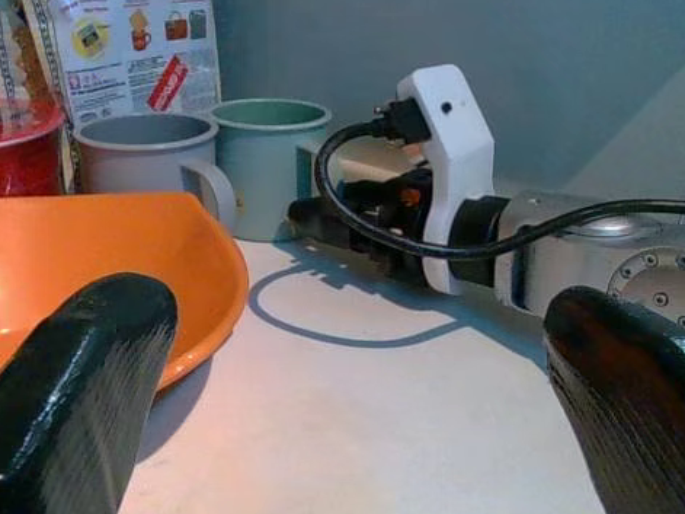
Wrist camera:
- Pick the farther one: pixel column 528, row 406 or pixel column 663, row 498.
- Pixel column 528, row 406.
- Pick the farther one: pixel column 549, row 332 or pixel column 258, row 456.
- Pixel column 258, row 456.
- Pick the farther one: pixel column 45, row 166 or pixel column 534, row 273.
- Pixel column 45, row 166.
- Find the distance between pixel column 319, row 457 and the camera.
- 222 mm.
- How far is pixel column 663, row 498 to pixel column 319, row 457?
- 164 mm.
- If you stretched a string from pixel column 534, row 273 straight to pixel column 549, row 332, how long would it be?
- 176 mm.
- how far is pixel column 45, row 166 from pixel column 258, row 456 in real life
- 210 mm.
